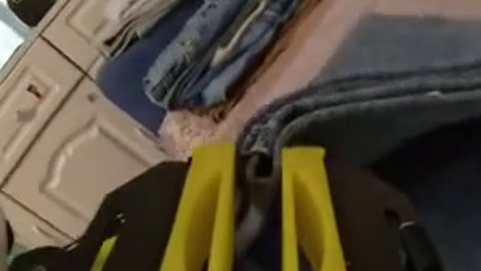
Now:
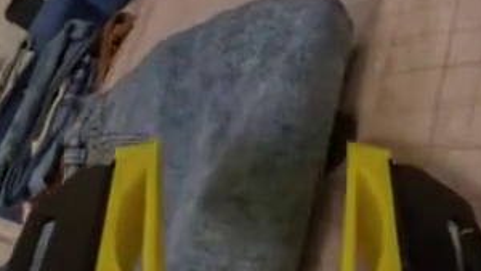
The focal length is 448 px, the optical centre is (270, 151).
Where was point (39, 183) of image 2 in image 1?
[218, 93]
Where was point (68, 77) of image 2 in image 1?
out of view
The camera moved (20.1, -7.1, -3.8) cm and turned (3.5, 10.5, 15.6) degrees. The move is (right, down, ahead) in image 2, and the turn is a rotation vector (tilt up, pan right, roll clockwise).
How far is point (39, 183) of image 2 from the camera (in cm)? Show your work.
In image 1: (218, 93)
Lens distortion: too large to triangulate
Depth by eye ~ 82.8 cm
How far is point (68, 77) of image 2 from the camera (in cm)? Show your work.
In image 1: out of view, so can't triangulate
Depth by eye ~ 89.1 cm
